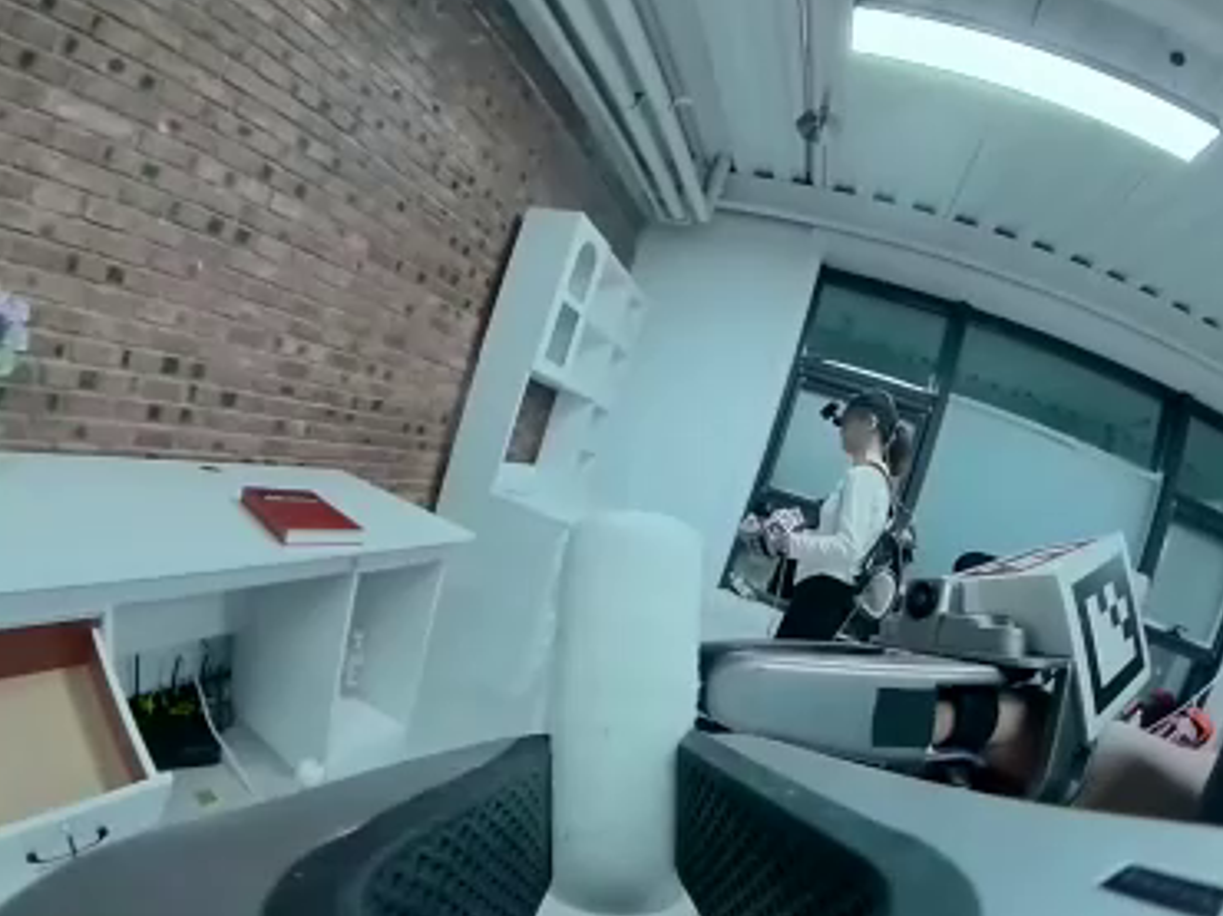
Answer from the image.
1. Compute the depth of the cylinder in camera coordinates.
97 millimeters
2. Could you tell me whether the cylinder would fit into a gap 52 millimeters wide?
yes
